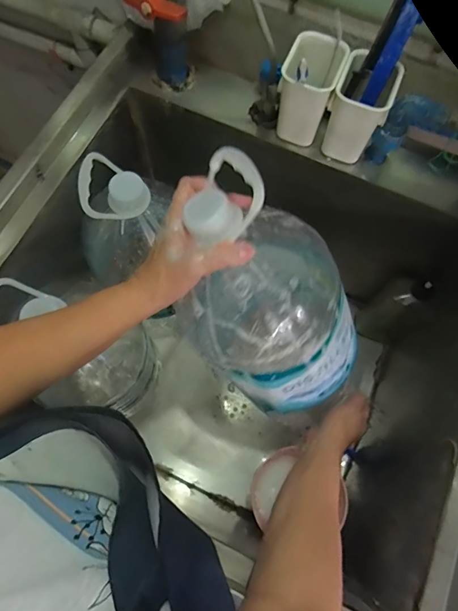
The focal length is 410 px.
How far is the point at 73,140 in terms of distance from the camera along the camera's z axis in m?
0.59

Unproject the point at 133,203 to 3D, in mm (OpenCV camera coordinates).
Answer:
(-127, -135, 542)

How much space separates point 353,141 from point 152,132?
0.34 meters

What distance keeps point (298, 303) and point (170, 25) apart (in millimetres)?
440

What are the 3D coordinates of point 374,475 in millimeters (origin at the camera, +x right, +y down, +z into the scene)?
(273, 319, 766)

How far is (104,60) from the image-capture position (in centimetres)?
60.8

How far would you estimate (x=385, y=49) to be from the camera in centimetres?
45.8

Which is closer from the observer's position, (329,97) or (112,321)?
(112,321)

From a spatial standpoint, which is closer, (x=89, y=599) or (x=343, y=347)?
(x=89, y=599)

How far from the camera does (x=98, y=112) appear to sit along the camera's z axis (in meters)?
0.61

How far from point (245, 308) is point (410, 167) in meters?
0.38

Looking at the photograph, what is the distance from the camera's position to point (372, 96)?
1.650 feet

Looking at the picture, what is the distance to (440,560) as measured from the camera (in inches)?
17.16

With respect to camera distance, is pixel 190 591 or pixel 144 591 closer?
pixel 144 591

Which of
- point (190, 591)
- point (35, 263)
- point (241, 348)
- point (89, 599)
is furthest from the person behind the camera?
point (35, 263)

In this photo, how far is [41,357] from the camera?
35.4cm

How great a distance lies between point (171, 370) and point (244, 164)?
638 mm

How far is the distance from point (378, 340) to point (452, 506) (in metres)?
0.47

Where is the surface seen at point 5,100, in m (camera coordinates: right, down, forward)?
(-0.707, -0.651, 1.294)

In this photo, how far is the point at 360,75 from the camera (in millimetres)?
531

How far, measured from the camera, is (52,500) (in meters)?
0.27

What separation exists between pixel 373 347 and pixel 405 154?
44.1 centimetres

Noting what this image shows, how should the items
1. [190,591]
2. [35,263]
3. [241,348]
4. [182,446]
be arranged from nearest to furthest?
[190,591] → [241,348] → [35,263] → [182,446]
